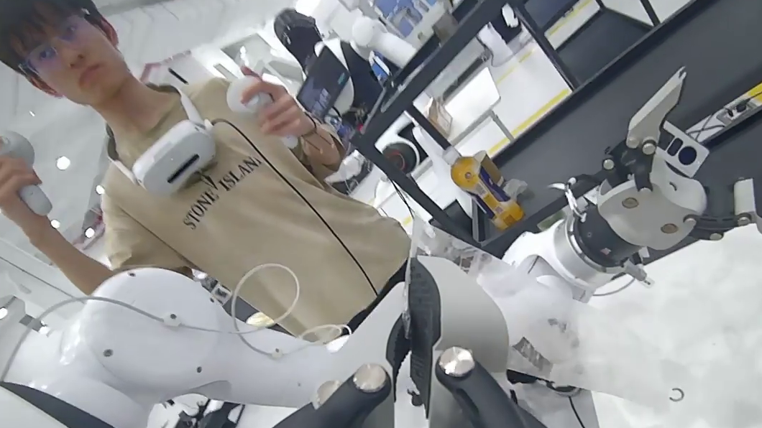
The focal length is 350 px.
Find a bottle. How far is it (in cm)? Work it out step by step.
Position in the image: (468, 171)
Edge pixels: (445, 150), (516, 222)
Span in the image = √((516 − 445)² + (222 − 150)²) = 101 px
Actual span ≈ 19.9 cm
Depth = focal length × actual span / span in the image = 350 × 19.9 / 101 = 69.0 cm
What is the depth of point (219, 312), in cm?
33.7
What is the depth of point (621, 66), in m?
0.715
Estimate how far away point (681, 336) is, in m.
0.466
